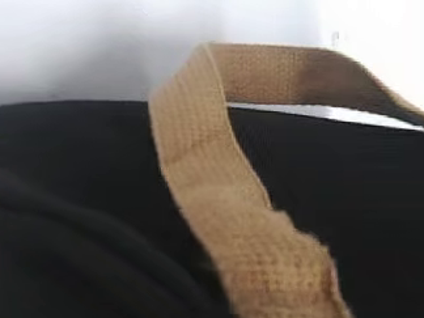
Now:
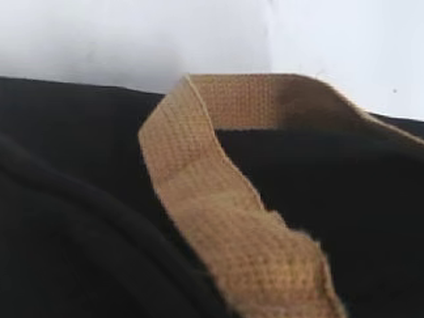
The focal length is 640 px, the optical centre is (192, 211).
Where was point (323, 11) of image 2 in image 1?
[385, 57]
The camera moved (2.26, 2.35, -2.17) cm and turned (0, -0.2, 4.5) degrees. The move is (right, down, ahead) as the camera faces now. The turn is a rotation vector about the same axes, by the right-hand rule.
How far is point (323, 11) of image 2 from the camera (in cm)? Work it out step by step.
In image 1: (385, 57)
Lens distortion: small
With the camera's turn undone = (385, 57) rotated by (0, 0.2, -4.5) degrees = (375, 42)
Parallax in x = 375 - 323 = 52 px
Pixels from centre = 375 - 192 = 183 px
Depth = (focal length * move right - pixels from centre * move ahead) / parallax = (640 * 2.26 - 183 * (-2.17)) / 52 = (1446.4 - (-397.11)) / 52 = 1843.51 / 52 = 35.5 cm
